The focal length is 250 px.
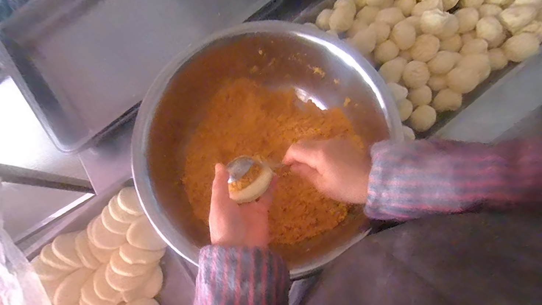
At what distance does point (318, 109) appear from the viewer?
53.9 cm

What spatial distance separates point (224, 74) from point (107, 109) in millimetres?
308

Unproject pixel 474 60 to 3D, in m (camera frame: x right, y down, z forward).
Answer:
(0.397, -0.180, 0.487)

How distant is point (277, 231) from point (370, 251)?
0.23 metres

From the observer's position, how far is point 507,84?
0.54 meters

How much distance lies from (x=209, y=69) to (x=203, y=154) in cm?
18.1

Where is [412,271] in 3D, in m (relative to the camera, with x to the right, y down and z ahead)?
(0.112, 0.094, 0.197)

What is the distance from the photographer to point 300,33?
0.44 m

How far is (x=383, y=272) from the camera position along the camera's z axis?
218 mm

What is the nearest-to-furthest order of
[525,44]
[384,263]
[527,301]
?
[527,301]
[384,263]
[525,44]

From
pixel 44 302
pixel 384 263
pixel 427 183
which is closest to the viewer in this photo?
pixel 384 263

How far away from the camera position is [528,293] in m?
0.15

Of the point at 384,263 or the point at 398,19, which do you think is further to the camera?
the point at 398,19

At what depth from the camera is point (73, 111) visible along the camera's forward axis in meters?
0.56

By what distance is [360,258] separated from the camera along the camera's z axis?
0.26 m

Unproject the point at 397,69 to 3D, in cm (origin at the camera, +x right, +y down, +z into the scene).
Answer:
(25.0, -16.3, 49.1)

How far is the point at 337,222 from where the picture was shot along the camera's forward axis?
0.42 metres

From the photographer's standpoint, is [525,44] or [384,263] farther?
[525,44]

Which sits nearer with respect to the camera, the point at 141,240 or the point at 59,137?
the point at 141,240

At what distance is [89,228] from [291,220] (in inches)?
14.55

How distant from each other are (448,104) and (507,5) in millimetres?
253

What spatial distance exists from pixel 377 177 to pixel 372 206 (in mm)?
35

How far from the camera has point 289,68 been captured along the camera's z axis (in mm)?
518
